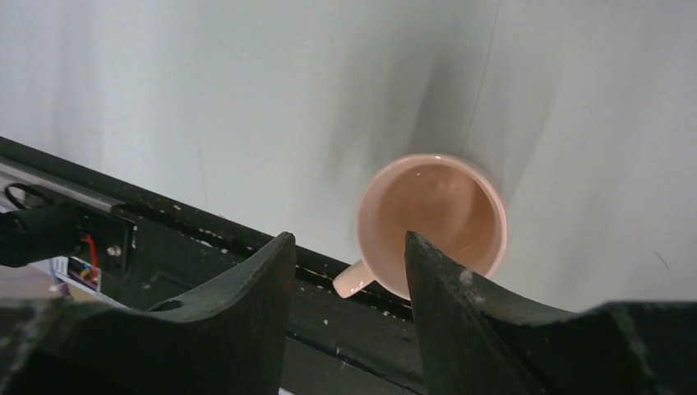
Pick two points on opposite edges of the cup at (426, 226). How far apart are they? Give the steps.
Physical span ≈ 8.4 cm
Endpoints: (356, 224), (505, 230)
Apparent span = √((505 - 356)² + (230 - 224)²) = 149 px
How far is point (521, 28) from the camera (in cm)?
24.9
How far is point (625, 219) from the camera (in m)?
0.239
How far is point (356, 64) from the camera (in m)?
0.296
